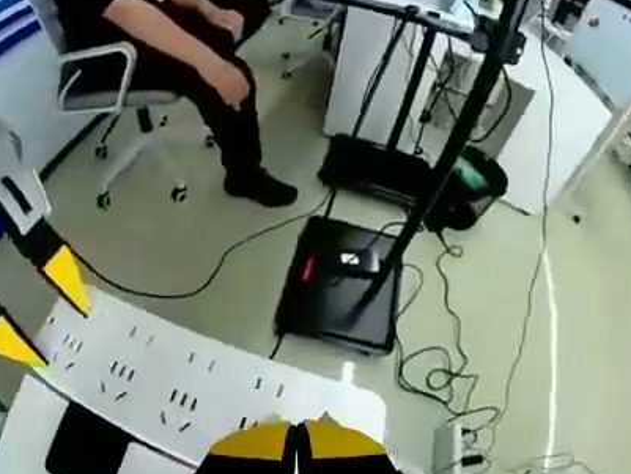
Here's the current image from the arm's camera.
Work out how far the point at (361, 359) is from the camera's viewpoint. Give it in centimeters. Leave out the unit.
94.3
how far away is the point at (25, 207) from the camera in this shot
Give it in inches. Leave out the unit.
5.3
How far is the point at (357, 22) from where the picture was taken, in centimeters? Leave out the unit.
110.1
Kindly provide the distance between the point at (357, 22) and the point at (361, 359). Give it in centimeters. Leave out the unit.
122.3
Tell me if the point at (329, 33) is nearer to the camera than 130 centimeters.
no
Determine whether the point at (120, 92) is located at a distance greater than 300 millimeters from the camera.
yes
